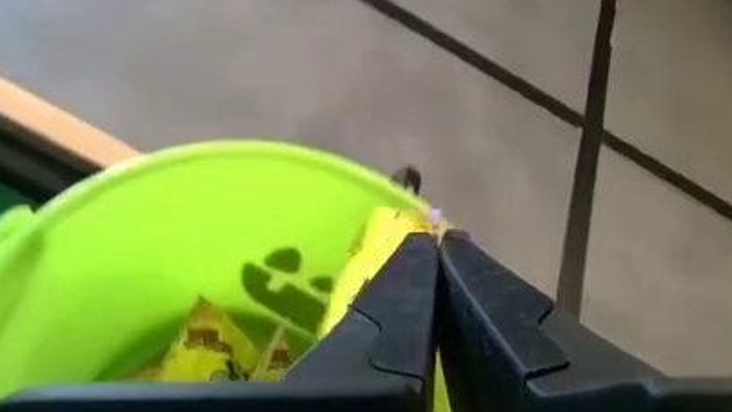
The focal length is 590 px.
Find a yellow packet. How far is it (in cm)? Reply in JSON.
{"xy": [211, 354], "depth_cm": 21.2}
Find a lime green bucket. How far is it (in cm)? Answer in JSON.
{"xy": [222, 220], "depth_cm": 18.6}
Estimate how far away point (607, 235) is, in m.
1.648
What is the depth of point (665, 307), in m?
1.600
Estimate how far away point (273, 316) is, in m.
0.232
